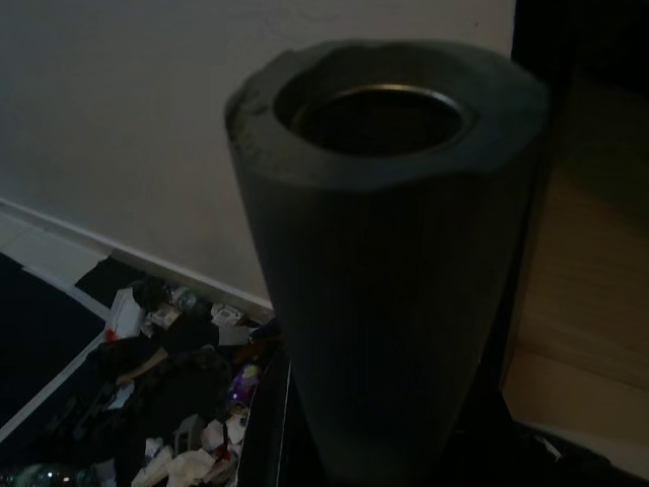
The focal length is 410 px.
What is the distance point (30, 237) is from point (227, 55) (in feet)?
2.78

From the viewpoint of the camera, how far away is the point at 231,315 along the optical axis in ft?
2.11

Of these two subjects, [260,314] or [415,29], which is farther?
[260,314]

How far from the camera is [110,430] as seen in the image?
1.791 ft

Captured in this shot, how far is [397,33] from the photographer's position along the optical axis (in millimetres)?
265

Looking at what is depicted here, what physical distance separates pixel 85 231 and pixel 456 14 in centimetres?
80.5

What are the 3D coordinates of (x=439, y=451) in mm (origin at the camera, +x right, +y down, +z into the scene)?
(17, 32, 63)

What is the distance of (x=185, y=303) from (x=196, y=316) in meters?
0.03

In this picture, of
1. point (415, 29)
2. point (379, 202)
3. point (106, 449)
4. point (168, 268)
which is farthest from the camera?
point (168, 268)

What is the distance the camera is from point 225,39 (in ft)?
1.07

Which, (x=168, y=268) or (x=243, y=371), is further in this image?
(x=168, y=268)

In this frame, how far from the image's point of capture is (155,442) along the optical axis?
0.53 metres

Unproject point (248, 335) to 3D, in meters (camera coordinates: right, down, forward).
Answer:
(-0.117, 0.143, 0.612)

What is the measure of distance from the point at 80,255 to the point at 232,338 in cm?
45.4

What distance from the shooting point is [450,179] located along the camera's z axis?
39 millimetres

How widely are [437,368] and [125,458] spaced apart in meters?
0.61

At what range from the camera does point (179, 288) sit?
693 mm

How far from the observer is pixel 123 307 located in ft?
2.31

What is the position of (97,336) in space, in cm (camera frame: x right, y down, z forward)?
(-38.4, 16.2, 68.6)

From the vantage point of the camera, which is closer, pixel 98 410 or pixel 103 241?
pixel 98 410

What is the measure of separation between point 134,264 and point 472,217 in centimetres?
82.5

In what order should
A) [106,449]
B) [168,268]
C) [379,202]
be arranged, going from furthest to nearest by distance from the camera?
[168,268] > [106,449] > [379,202]

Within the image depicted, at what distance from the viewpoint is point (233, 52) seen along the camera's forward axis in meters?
0.33
